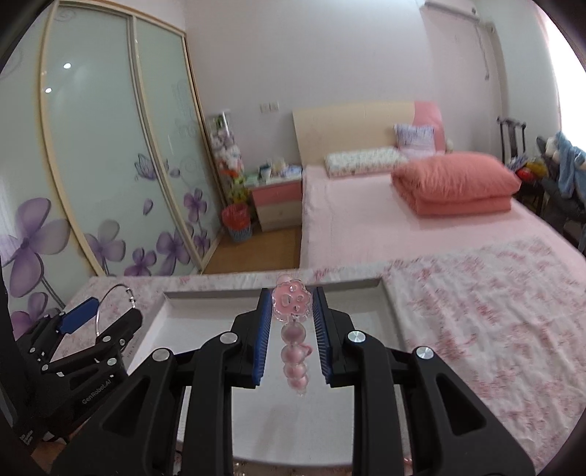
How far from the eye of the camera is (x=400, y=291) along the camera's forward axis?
27.7cm

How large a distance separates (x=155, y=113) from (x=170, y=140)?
0.860ft

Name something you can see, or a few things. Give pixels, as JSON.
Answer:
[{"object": "pink bead bracelet", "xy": [293, 352]}]

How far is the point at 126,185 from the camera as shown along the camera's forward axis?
104.2 centimetres

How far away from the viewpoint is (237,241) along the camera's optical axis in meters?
2.076

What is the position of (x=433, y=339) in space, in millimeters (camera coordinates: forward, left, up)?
(199, -158, -114)

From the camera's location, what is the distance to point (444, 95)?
5.244 ft

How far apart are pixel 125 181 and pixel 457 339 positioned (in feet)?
4.962

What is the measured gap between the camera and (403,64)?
1.520 meters

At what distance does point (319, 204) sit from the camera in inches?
52.42

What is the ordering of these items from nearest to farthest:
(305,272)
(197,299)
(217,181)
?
(197,299) < (305,272) < (217,181)

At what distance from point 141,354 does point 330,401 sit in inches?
9.90

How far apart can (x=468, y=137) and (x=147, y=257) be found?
3182mm

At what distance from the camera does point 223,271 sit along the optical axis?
5.635 feet

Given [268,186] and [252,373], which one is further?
[268,186]

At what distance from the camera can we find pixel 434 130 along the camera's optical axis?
171.6cm

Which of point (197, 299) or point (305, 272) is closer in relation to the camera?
point (197, 299)

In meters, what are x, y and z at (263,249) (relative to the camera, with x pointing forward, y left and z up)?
(1.883, 0.248, -0.099)
